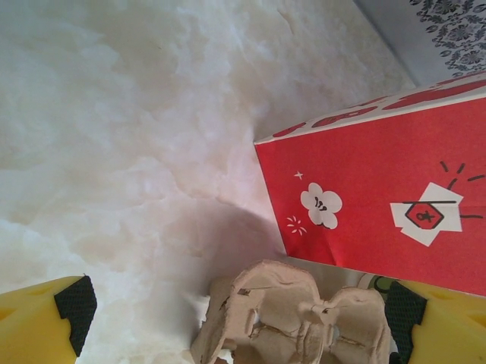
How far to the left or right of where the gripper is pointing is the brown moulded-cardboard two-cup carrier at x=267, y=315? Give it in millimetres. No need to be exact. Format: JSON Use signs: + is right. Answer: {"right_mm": 23}
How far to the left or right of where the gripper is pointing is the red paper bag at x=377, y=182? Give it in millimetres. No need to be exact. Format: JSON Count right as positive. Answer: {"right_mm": 83}
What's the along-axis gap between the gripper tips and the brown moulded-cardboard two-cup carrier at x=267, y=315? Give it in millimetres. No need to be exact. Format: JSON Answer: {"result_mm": 105}
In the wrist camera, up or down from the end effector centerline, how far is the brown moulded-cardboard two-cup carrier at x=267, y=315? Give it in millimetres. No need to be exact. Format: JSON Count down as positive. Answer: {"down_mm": 134}
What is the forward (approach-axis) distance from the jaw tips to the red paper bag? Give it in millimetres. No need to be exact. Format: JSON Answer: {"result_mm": 95}
